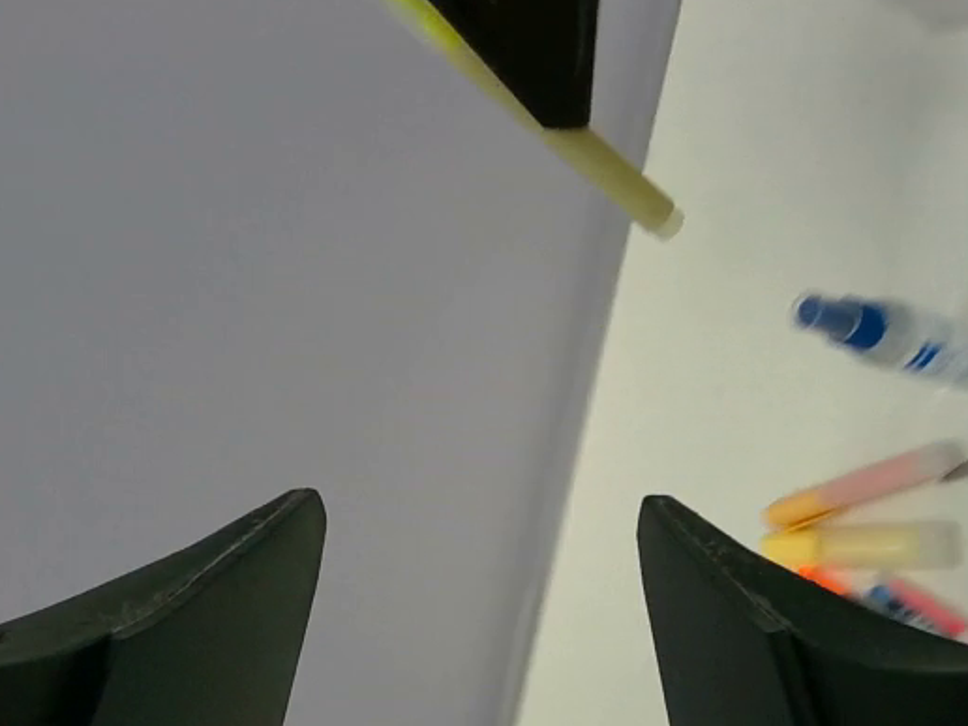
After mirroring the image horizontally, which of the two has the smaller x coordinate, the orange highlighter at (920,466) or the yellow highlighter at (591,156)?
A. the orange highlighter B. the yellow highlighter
A
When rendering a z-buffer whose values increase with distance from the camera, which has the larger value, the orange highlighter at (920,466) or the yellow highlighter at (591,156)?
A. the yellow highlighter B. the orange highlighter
B
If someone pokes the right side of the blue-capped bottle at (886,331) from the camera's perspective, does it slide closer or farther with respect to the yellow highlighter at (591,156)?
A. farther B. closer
B
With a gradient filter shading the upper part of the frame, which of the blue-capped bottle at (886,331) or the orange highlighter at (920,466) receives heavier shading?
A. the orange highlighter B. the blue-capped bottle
B
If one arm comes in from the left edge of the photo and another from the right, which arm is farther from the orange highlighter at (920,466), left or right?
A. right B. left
B
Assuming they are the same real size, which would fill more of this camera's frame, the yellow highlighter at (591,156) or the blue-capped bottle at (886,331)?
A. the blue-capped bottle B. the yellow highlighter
B
